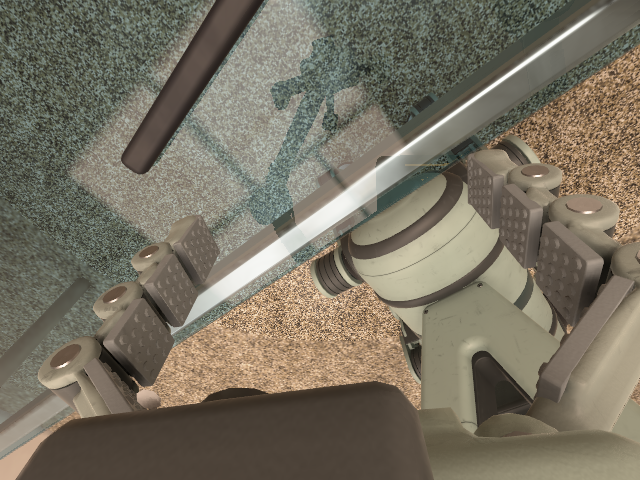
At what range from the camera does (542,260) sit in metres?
0.093

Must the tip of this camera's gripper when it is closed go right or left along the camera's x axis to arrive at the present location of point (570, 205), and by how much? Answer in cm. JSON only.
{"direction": "right", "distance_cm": 6.2}

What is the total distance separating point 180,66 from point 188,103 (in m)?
0.026

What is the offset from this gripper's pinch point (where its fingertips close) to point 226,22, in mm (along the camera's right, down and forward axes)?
(-69, -134, 79)

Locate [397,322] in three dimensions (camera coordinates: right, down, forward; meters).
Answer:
(0.351, 0.374, 1.511)

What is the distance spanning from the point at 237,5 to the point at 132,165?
0.508 feet

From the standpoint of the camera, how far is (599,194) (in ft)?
3.750

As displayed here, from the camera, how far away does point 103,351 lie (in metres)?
0.095

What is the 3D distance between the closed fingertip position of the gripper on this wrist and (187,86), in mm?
178

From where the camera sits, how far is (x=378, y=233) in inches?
21.65

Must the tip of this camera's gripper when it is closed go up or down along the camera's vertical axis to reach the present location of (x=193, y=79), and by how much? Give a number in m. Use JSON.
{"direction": "up", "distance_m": 0.105}

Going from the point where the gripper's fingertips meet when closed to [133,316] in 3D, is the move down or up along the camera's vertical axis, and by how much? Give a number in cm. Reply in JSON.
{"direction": "down", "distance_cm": 3.8}

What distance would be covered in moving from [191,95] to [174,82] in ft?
0.046

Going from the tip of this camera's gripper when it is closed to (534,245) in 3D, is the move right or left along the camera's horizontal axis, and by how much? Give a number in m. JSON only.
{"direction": "right", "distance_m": 0.059}

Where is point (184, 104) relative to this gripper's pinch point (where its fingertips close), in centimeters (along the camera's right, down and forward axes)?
(-11.0, -9.1, 11.0)

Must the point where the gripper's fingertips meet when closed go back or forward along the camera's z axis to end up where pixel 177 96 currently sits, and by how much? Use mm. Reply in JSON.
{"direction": "forward", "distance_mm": 106}

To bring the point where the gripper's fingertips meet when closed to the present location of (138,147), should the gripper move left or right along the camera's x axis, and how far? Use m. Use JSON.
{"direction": "left", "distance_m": 0.156}

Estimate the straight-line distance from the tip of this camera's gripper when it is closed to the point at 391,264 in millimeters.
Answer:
419

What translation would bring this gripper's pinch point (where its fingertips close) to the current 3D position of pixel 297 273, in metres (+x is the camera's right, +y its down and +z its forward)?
(-0.097, 0.152, 1.217)

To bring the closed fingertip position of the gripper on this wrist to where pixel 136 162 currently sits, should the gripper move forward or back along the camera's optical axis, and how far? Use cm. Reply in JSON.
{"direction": "forward", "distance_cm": 13.6}
